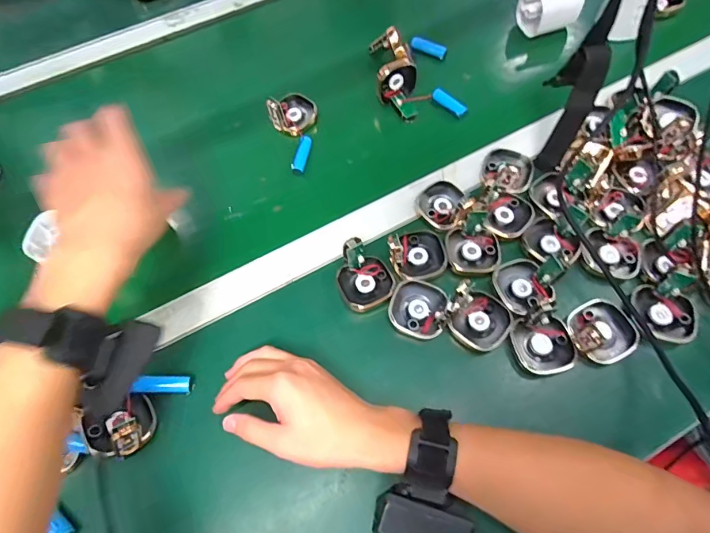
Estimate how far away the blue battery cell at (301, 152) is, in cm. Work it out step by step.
Edges: (308, 135), (296, 174)
Physical size ≈ 4.8 cm
Apparent size = √((308 − 296)² + (174 − 135)²) = 41 px
Focal length ≈ 420 px
Distance from the camera = focal length × physical size / apparent size = 420 × 4.8 / 41 = 49.2 cm
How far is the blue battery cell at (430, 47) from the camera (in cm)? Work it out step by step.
Edges: (410, 41), (446, 54)
Physical size ≈ 5.2 cm
Apparent size = √((446 − 410)² + (54 − 41)²) = 38 px
Distance from the camera = focal length × physical size / apparent size = 420 × 5.2 / 38 = 57.5 cm
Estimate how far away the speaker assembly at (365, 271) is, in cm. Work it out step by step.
Edges: (343, 246), (391, 296)
Physical size ≈ 6.7 cm
Apparent size = √((391 − 343)² + (296 − 246)²) = 69 px
Distance from the camera = focal length × physical size / apparent size = 420 × 6.7 / 69 = 40.8 cm
